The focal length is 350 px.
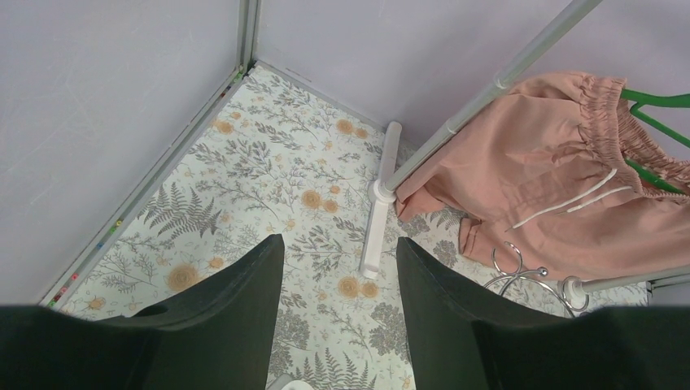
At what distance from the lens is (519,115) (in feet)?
1.521

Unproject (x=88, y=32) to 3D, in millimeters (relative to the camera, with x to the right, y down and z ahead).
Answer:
(-272, -174, 363)

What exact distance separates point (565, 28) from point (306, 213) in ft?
1.581

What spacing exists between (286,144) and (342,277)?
0.962 ft

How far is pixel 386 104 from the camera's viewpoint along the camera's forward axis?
77.7 centimetres

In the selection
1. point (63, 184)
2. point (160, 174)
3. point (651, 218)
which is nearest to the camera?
point (63, 184)

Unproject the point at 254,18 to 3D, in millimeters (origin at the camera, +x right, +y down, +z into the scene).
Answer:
(-187, -364, 700)

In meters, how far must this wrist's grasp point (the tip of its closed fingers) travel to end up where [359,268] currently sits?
0.522

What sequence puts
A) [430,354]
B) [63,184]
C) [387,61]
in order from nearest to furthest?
[430,354] → [63,184] → [387,61]

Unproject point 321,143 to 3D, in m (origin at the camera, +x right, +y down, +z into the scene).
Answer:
(-0.054, -0.119, 0.751)

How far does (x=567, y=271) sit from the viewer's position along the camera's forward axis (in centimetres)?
68.8

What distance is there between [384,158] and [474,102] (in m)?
0.305

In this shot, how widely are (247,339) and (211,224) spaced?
1.812 feet

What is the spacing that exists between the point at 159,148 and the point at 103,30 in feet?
0.913

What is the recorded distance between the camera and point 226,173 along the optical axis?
65.3cm

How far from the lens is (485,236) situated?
74.2 centimetres

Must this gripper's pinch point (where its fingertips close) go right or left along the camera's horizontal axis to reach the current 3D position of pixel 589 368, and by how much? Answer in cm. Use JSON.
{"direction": "right", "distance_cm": 2.9}

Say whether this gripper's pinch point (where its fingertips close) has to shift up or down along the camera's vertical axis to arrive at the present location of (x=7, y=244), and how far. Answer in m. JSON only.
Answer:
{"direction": "down", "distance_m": 0.034}

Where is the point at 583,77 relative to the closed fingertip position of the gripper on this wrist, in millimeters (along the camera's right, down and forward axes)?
(282, -162, 261)

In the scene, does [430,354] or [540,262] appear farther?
[540,262]

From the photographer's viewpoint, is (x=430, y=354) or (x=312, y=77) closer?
(x=430, y=354)

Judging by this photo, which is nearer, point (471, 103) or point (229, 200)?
point (471, 103)

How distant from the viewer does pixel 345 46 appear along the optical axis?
2.274 feet

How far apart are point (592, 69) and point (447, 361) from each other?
2.156ft

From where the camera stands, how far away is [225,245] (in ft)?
1.965

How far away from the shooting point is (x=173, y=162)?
630 mm

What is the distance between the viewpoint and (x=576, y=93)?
41.6 centimetres
